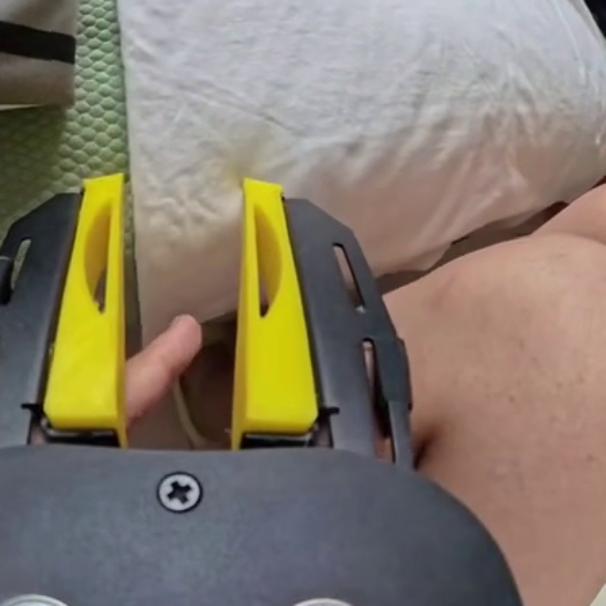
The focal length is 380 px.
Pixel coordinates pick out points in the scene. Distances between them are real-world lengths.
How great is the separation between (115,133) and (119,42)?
0.167 feet

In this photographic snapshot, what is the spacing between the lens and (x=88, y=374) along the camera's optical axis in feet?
0.215

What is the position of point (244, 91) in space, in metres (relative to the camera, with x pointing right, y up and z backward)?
(-0.024, 0.101, -0.162)

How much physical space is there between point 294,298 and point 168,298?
107 millimetres

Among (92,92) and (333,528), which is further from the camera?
(92,92)

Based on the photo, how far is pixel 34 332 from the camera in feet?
0.214

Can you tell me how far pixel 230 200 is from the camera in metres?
0.169

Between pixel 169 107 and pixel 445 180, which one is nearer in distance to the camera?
pixel 169 107

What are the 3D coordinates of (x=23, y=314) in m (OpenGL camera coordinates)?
(-0.058, -0.005, -0.066)

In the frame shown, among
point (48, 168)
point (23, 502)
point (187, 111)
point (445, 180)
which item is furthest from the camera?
point (445, 180)

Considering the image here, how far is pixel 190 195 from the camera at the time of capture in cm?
16.0

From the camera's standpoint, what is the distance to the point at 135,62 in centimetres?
14.1

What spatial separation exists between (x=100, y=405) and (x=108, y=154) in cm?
12.6

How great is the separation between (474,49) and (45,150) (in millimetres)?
289

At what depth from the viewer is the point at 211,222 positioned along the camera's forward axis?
0.553ft

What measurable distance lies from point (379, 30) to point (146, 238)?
0.608ft

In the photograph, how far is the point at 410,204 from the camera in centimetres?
23.5

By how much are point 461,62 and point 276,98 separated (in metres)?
0.151

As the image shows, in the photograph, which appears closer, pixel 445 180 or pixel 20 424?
pixel 20 424

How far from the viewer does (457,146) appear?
23.1cm

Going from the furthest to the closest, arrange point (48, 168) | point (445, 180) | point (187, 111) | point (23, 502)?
1. point (445, 180)
2. point (187, 111)
3. point (48, 168)
4. point (23, 502)

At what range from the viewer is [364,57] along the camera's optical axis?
0.189 metres

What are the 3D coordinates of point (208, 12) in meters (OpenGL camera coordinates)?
(-0.040, 0.147, -0.151)
